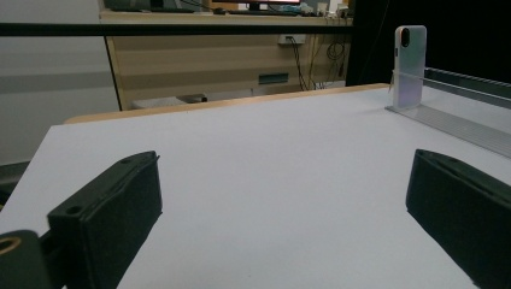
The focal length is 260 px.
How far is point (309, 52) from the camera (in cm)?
169.6
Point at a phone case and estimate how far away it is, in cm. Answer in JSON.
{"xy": [409, 43], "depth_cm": 46.3}
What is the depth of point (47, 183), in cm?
26.5
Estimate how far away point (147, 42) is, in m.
1.314
